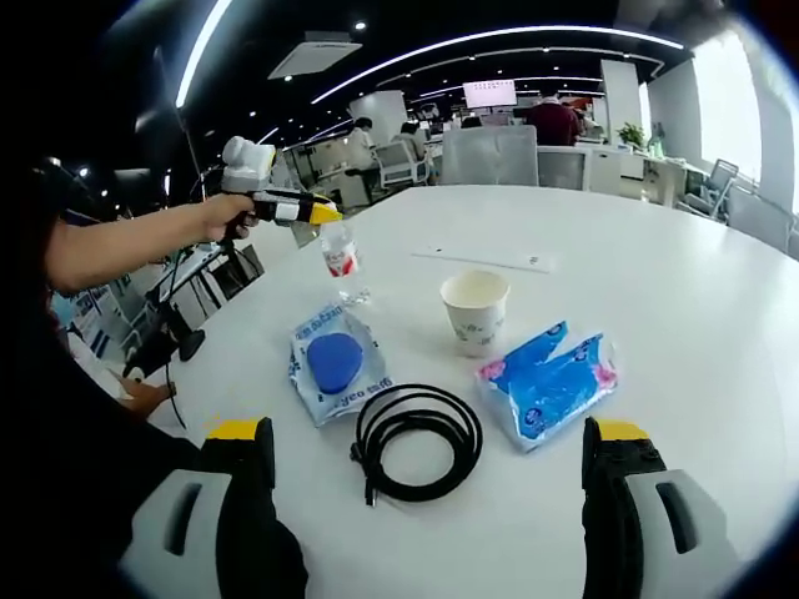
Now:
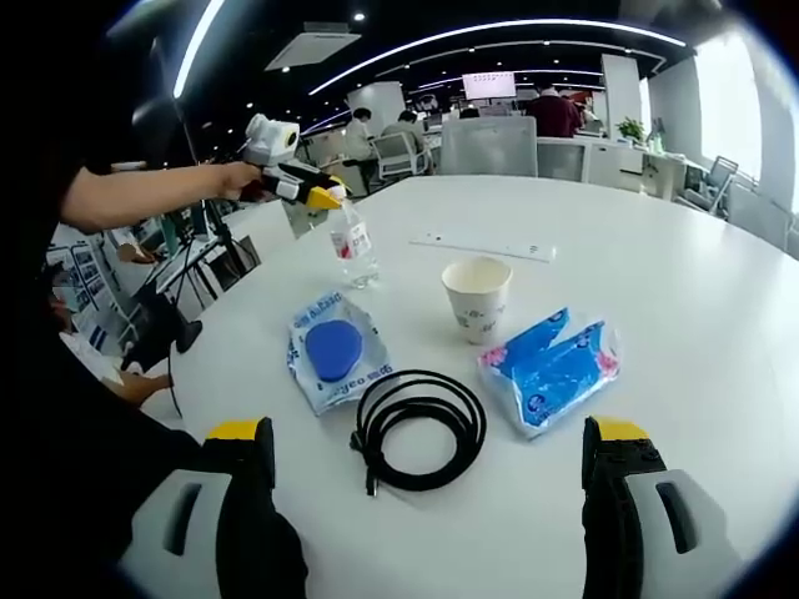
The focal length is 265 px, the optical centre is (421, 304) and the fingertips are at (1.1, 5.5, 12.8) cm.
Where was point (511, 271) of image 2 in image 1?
[508, 286]
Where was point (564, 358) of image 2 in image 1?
[562, 372]
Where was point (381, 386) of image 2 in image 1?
[380, 399]
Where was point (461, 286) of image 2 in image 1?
[459, 301]
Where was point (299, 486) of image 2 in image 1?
[299, 496]
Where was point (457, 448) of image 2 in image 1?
[454, 460]
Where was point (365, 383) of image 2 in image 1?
[364, 396]
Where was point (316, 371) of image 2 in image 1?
[317, 383]
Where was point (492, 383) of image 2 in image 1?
[489, 397]
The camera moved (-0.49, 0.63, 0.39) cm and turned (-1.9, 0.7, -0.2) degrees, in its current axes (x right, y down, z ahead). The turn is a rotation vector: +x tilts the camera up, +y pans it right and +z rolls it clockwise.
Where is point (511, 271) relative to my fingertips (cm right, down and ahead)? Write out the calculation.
Match in image 1: (508, 286)
Lens distortion: small
Corrected for the turn = (508, 286) rotated by (1.9, -0.7, 0.2) degrees = (505, 278)
Shift in y = 278 - 271 = 7 px, too small to triangulate
Estimated depth ≈ 27.4 cm
Right of the camera ≈ 9.7 cm
Down from the camera ≈ -3.5 cm
Offset = (right, down, depth) - fingertips = (9.7, -3.5, 27.4) - (1.1, 5.5, 12.8) = (8.6, -9.0, 14.6) cm
Between the fingers? no
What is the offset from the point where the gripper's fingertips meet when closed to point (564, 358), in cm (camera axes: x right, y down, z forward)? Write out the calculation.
Match in image 1: (562, 372)
Lens distortion: too large to triangulate
Estimated depth ≈ 23.1 cm
Right of the camera ≈ 14.1 cm
Down from the camera ≈ 5.4 cm
Offset = (right, down, depth) - fingertips = (14.1, 5.4, 23.1) - (1.1, 5.5, 12.8) = (13.0, -0.1, 10.3) cm
Between the fingers? no
